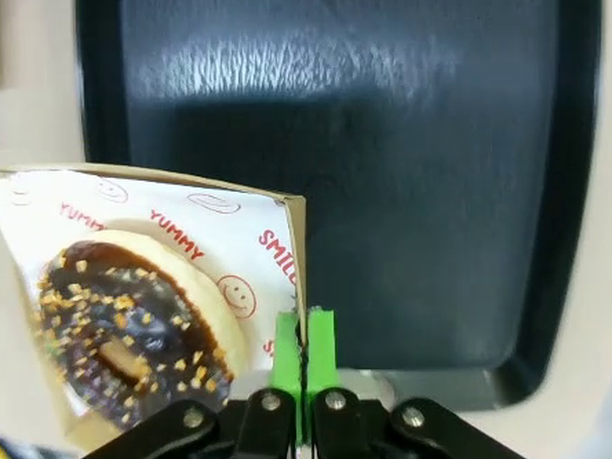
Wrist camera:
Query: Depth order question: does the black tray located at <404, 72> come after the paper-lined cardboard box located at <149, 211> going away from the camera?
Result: yes
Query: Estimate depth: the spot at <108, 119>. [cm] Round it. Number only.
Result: 27
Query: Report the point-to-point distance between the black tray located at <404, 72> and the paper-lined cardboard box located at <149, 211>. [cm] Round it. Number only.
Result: 17
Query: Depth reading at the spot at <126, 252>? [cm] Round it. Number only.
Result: 15
